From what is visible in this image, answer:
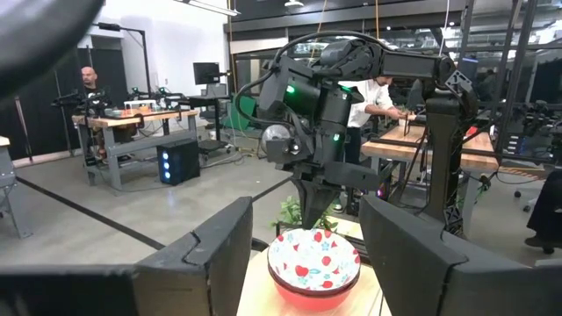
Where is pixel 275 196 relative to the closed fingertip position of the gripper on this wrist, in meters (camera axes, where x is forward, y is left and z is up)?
(2.989, 0.093, -0.367)

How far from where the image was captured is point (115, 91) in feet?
13.256

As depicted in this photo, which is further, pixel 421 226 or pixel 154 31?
pixel 154 31

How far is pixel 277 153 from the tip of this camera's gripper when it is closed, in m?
0.278

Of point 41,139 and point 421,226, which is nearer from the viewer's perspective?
point 421,226

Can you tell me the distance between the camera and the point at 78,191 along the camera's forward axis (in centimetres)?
322.4

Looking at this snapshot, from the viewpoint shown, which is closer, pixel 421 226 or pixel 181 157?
pixel 421 226

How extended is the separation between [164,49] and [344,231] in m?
4.595

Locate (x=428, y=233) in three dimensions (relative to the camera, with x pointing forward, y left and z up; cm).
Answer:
(7.4, -3.8, -1.9)

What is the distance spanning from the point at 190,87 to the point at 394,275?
5067 mm

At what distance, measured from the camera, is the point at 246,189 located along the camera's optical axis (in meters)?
3.298

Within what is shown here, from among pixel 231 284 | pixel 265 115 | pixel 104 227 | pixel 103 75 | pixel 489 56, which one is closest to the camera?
pixel 231 284

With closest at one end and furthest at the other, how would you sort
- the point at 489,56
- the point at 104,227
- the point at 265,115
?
the point at 265,115 → the point at 104,227 → the point at 489,56

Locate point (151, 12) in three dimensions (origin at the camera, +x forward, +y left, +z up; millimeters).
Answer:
(4244, 1979, 2229)

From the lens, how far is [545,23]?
2776mm

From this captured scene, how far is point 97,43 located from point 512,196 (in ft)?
17.968

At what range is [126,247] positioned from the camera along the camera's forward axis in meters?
2.178

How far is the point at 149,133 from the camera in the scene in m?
3.597

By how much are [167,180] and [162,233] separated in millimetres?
1145

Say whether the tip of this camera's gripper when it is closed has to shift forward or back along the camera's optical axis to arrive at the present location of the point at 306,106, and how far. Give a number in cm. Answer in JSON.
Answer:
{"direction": "forward", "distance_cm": 27.4}

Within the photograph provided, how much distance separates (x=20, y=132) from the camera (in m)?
3.965

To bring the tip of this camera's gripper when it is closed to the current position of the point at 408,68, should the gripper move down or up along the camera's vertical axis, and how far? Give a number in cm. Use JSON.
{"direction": "up", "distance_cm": 15.8}

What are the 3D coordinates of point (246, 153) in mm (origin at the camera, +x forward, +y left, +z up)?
(4589, 588, 121)

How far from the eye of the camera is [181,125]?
153.17 inches

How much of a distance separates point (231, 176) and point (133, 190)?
115.1 cm

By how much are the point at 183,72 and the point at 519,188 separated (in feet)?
16.338

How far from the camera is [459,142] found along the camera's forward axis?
1.655ft
